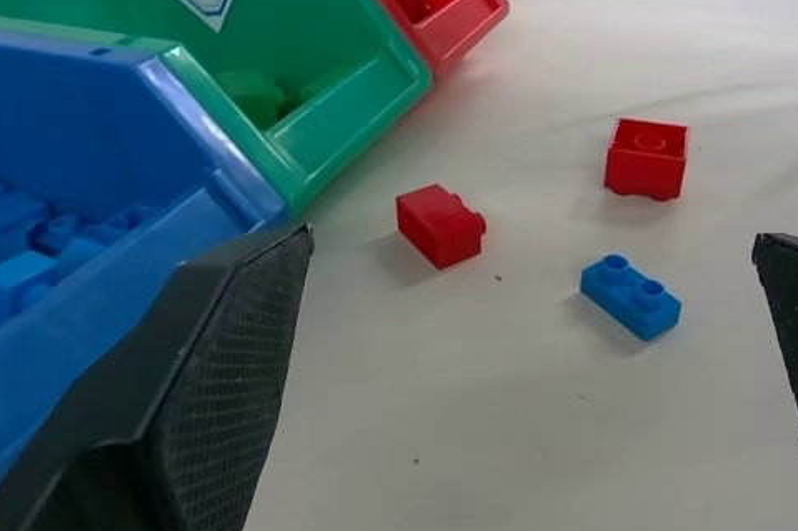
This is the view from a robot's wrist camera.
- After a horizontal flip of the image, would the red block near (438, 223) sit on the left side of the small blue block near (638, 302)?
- no
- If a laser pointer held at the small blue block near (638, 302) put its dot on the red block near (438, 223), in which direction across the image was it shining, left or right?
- left
